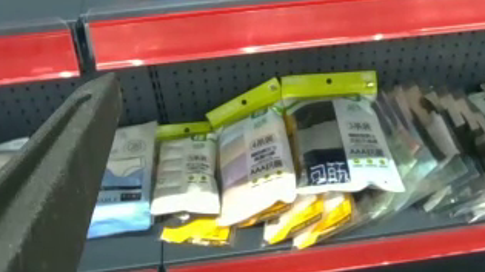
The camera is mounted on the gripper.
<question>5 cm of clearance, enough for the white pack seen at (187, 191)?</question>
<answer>no</answer>
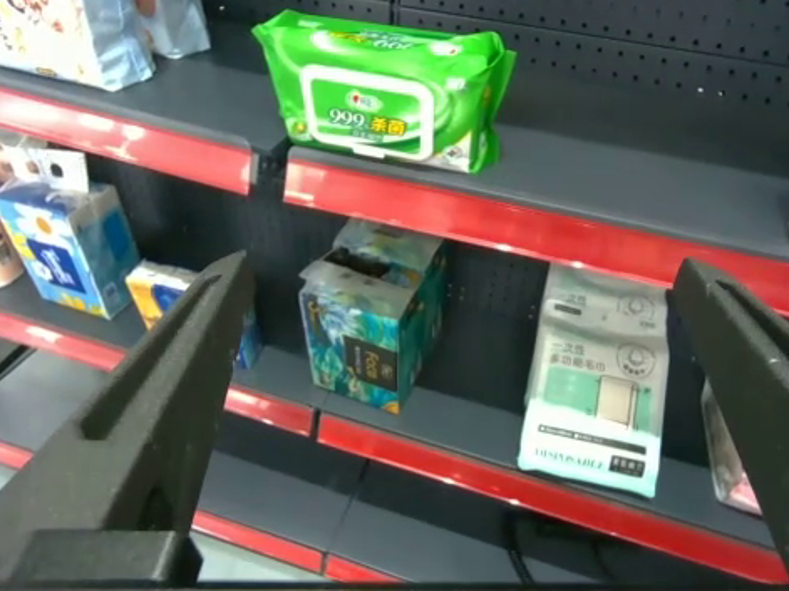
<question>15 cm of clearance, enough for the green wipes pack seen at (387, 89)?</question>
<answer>yes</answer>
